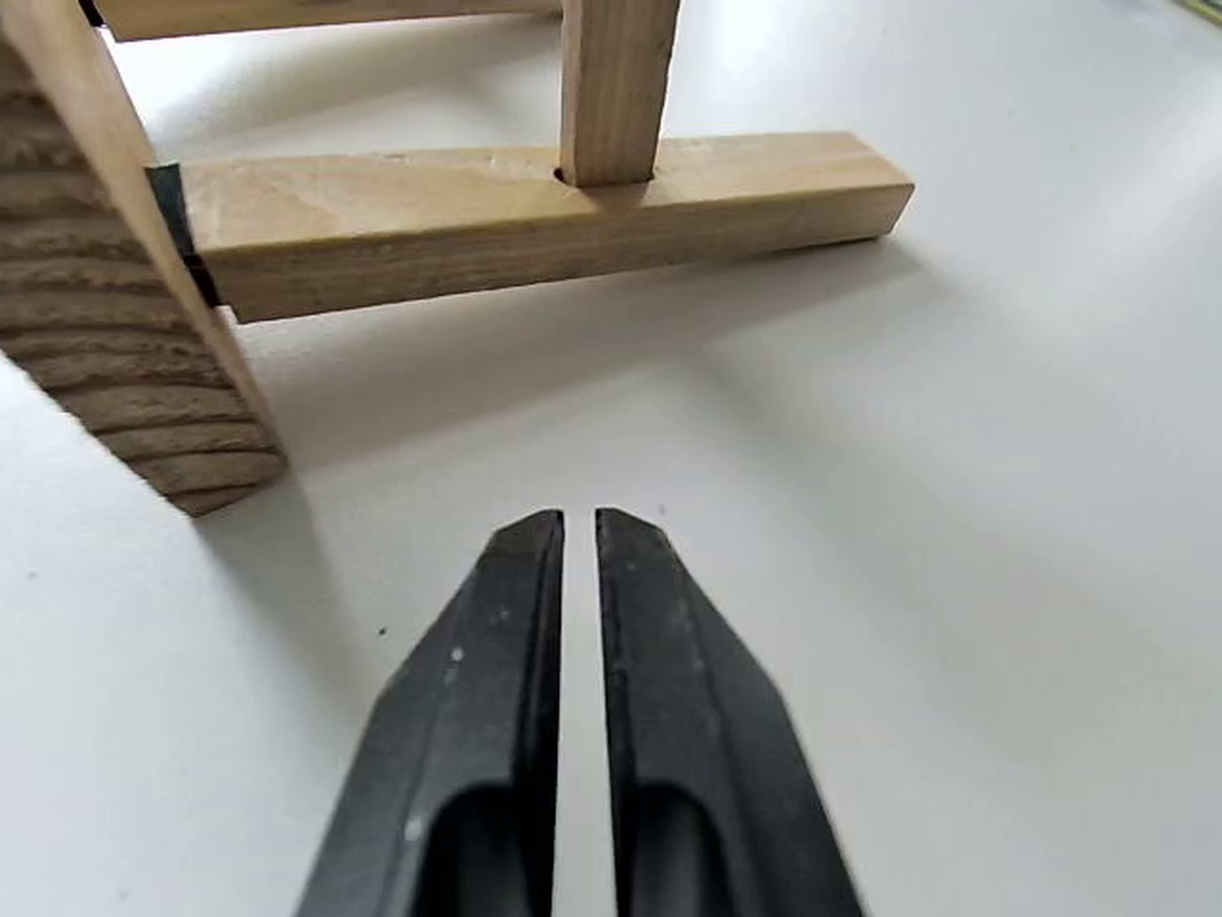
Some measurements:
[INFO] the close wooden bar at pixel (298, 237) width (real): 3.4 centimetres
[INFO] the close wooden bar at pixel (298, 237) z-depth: 12.0 centimetres
